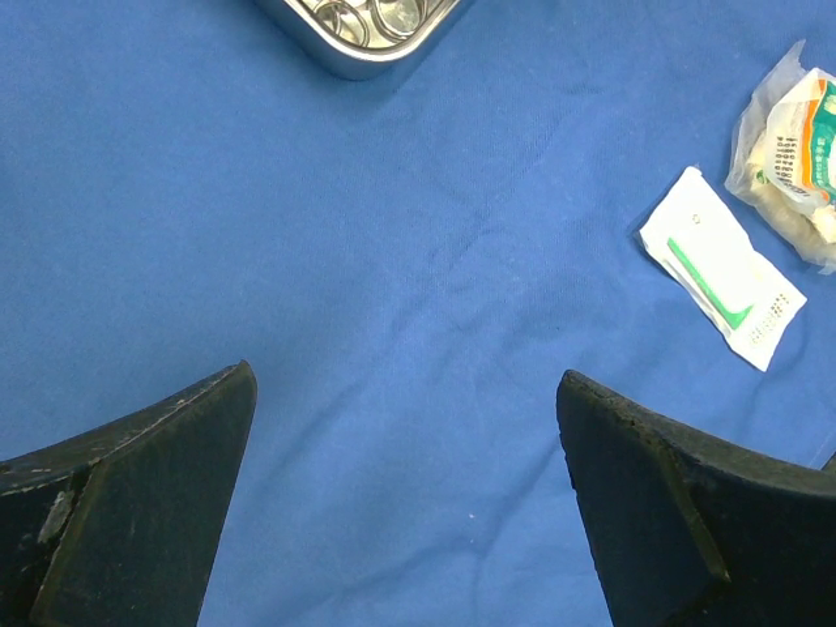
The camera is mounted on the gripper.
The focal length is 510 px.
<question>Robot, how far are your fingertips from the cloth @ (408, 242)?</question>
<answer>12.3 cm</answer>
